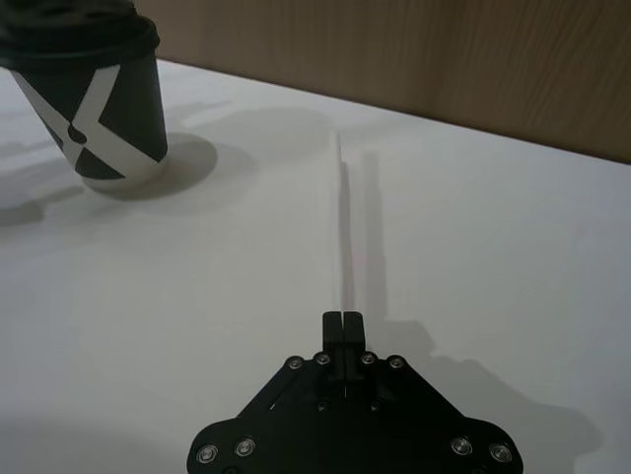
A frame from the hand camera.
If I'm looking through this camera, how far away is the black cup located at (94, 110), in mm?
224 millimeters
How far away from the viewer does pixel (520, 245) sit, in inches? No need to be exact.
9 inches
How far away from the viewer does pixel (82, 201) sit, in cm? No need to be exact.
24 centimeters
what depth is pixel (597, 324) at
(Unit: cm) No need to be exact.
19 centimeters
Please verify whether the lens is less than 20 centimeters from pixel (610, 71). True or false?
false
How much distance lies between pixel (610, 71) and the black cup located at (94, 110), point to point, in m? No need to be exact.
0.35 meters
